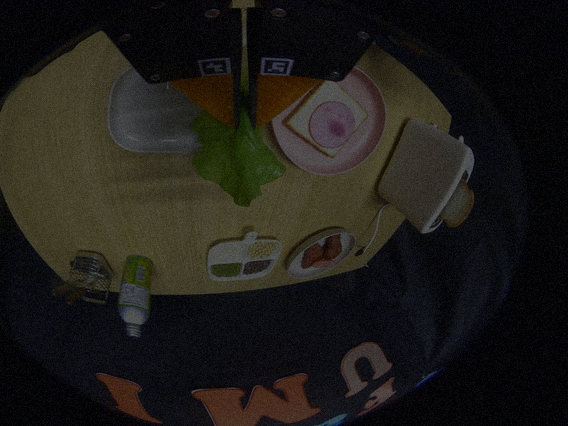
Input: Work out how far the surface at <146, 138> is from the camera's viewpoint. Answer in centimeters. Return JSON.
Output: {"answer_cm": 16.7}
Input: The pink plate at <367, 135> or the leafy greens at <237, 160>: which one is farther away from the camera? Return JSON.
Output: {"answer": "pink plate"}
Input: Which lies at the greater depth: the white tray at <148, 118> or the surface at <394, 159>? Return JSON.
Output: {"answer": "surface at <394, 159>"}
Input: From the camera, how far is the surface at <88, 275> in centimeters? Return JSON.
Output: {"answer_cm": 21.9}
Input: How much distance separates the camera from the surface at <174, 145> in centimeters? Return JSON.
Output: {"answer_cm": 18.9}
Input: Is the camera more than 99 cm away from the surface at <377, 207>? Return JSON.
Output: {"answer": false}
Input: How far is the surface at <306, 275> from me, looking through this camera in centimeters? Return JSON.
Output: {"answer_cm": 57.6}
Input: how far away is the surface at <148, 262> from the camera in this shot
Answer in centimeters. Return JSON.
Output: {"answer_cm": 31.3}
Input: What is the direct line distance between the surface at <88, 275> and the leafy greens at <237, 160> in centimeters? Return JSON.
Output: {"answer_cm": 40.8}
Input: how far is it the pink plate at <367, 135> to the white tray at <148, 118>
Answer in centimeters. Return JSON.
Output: {"answer_cm": 32.2}
